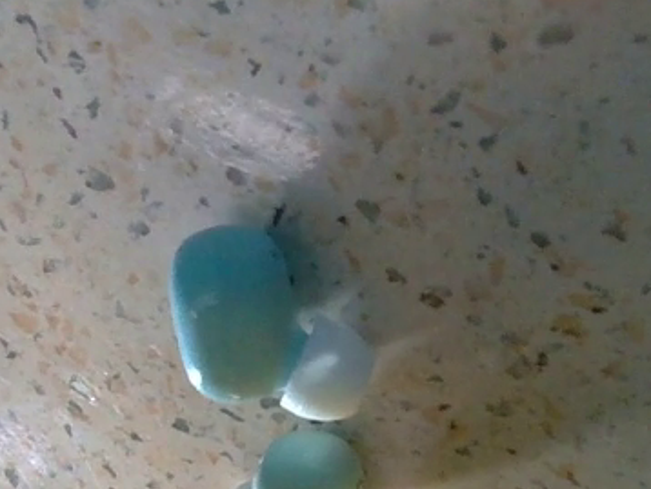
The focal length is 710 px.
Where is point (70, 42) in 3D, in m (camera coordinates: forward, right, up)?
(0.085, -0.031, 0.024)

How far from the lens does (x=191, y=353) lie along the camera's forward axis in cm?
8.0

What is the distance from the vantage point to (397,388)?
88 millimetres

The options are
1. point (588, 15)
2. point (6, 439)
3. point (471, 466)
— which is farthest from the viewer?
point (6, 439)

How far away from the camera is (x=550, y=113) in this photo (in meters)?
0.069

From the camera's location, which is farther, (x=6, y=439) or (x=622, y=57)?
(x=6, y=439)

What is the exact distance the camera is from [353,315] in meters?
0.086

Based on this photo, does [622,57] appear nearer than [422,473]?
Yes

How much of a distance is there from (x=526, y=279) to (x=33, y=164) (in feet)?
0.214

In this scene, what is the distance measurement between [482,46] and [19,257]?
0.240 feet

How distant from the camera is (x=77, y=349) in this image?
10.8 centimetres

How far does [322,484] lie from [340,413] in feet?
0.041

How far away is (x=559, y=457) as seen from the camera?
0.084 meters

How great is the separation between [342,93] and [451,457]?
0.155ft

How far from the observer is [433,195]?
0.076m

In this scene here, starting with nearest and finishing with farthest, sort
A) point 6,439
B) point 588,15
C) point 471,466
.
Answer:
point 588,15 → point 471,466 → point 6,439

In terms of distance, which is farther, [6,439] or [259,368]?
[6,439]

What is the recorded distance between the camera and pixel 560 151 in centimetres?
7.0

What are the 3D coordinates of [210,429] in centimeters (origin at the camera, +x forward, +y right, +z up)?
(10.4, -1.7, -2.8)

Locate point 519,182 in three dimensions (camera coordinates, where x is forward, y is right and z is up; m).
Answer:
(0.072, 0.019, 0.006)

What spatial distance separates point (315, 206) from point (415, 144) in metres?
0.014

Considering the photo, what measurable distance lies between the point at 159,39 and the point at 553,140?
0.044 meters

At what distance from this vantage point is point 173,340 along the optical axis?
0.325ft
